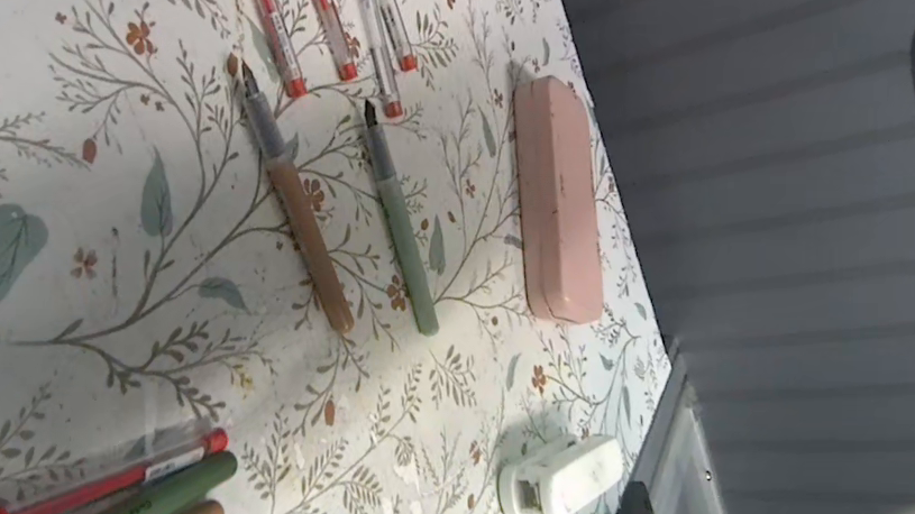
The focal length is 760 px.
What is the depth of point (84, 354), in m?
0.251
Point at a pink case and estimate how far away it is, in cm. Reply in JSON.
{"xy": [558, 210], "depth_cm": 52.0}
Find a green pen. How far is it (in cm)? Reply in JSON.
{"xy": [378, 149], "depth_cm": 39.7}
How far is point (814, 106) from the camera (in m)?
0.660
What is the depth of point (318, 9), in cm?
38.6
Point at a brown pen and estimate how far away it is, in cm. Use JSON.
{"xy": [281, 167], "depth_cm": 33.2}
